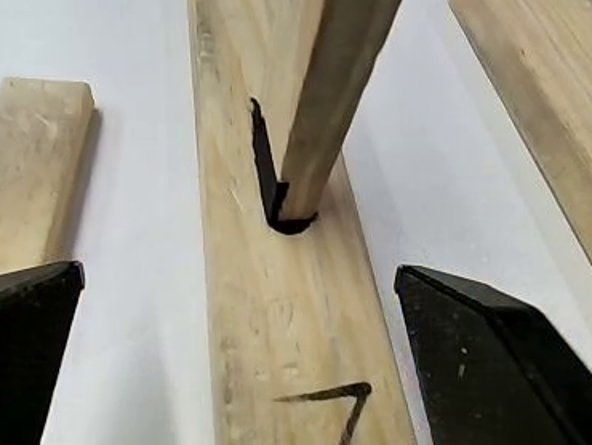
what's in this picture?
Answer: A wooden piece stands on a flat pale plank between two black gripper fingers, with more wood lying to either side on a white surface.
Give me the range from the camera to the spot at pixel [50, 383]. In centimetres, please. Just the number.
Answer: 7.8
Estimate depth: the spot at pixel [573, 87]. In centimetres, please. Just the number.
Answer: 15.3
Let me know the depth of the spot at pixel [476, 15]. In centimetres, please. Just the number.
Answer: 18.5
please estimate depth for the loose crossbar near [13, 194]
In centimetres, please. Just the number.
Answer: 11.6
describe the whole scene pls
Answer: A pale wooden plank runs up the middle of a white surface, with a 7-like black mark near the bottom and a wooden piece standing on it beside some black marking. Other pieces of wood lie to the left and at the upper right. Two black gripper fingers come in from the lower left and lower right.
